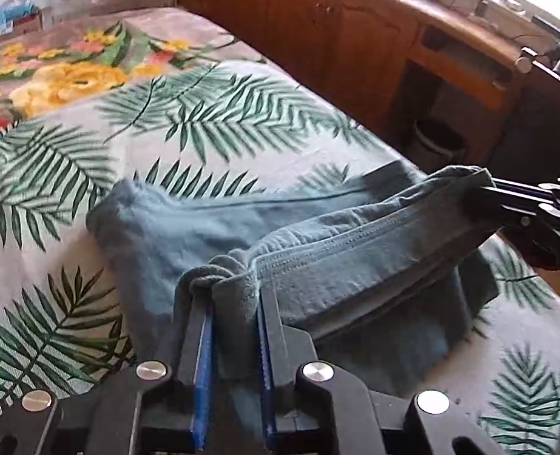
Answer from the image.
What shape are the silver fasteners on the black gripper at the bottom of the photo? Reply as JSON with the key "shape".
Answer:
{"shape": "round"}
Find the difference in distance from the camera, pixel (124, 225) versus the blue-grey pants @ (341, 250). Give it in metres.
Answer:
About 0.031 m.
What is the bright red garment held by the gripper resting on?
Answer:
The garment is blue-grey, not red; it's resting on a leaf-patterned cloth.
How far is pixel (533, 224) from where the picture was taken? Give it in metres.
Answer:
About 0.158 m.
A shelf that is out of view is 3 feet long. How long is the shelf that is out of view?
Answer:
The shelf is 3 feet long.
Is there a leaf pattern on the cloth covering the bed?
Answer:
Yes, green leaves.
